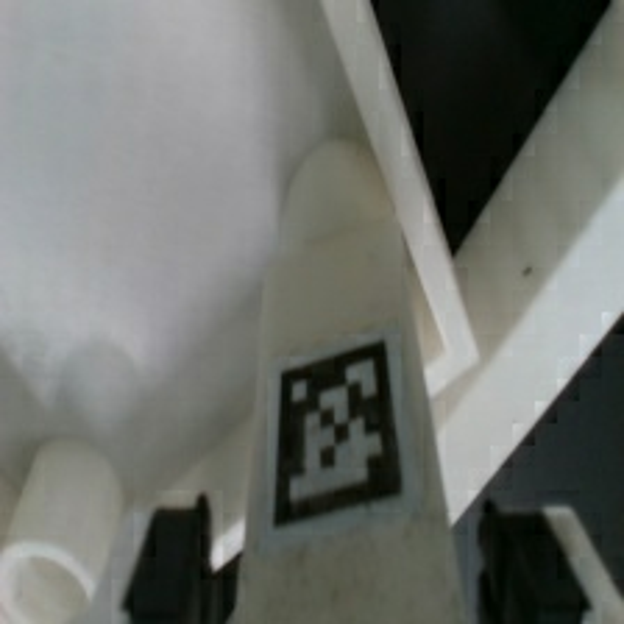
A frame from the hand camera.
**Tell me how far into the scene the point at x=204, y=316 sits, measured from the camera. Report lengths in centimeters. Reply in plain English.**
The depth of the point at x=204, y=316 is 13.9cm.

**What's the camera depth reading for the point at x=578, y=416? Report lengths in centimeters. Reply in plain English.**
The point at x=578, y=416 has a depth from the camera of 16.0cm.

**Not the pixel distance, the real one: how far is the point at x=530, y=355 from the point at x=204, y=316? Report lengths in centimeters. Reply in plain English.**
The distance of the point at x=530, y=355 from the point at x=204, y=316 is about 9.4cm.

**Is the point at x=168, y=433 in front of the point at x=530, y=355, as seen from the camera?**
no

